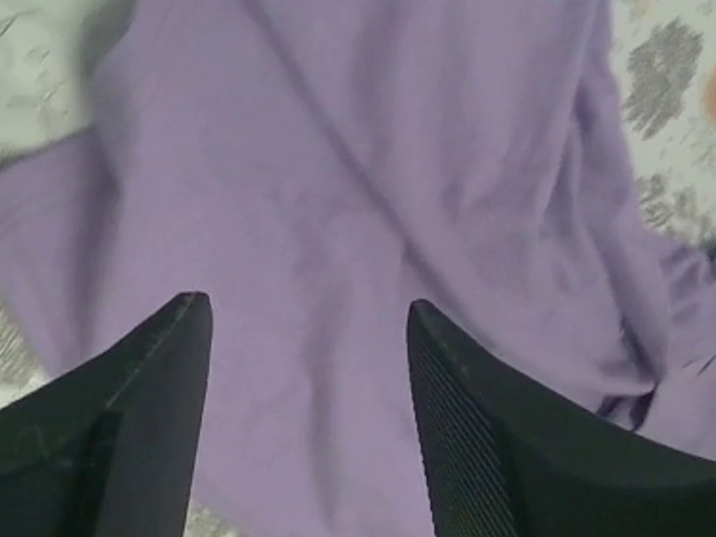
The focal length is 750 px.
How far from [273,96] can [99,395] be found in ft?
0.682

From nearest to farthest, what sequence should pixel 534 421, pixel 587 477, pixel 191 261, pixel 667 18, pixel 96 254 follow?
1. pixel 587 477
2. pixel 534 421
3. pixel 96 254
4. pixel 191 261
5. pixel 667 18

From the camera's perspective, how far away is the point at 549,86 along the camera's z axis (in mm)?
359

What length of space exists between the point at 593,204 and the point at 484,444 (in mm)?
337

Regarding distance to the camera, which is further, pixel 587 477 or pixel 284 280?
pixel 284 280

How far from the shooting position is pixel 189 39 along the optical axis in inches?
10.13

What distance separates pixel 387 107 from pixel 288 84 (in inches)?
1.91

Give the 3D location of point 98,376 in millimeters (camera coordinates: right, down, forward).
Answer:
(-35, 14, 99)

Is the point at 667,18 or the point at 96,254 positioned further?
the point at 667,18

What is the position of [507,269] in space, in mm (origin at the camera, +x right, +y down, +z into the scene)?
(76, 0, 388)

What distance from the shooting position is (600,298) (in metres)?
0.418

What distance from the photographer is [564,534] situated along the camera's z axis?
59 millimetres

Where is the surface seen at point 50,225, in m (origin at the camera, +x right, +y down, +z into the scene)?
(-0.108, -0.015, 0.255)

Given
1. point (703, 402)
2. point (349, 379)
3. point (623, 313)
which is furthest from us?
point (703, 402)

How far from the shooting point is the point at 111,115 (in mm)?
252

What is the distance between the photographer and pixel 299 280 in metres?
0.322

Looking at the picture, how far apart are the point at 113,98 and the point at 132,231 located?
50 millimetres

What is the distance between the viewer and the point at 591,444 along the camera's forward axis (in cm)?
8.0

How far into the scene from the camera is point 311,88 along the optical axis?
0.955ft

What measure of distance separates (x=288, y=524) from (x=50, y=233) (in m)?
0.194

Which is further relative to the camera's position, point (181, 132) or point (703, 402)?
point (703, 402)

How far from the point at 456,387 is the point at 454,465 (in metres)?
0.011

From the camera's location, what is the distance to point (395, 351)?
36.8 cm
